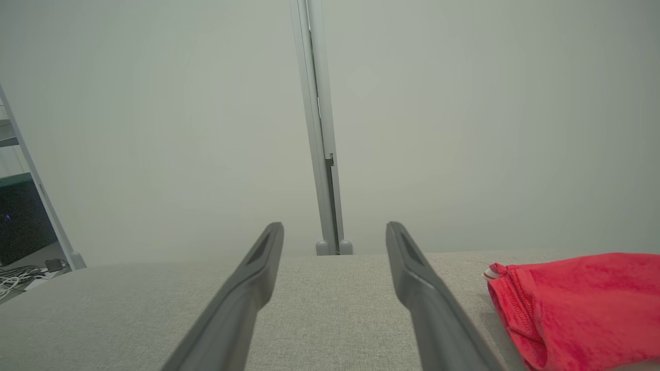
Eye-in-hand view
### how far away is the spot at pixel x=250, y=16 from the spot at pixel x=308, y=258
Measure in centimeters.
about 59.8 cm

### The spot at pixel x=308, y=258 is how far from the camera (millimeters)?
about 457 mm

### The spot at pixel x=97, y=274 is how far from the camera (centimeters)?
about 48.5 cm

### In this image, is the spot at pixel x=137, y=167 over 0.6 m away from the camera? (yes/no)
yes

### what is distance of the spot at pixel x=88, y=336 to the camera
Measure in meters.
about 0.298 m

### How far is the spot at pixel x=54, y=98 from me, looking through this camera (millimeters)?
about 741 mm

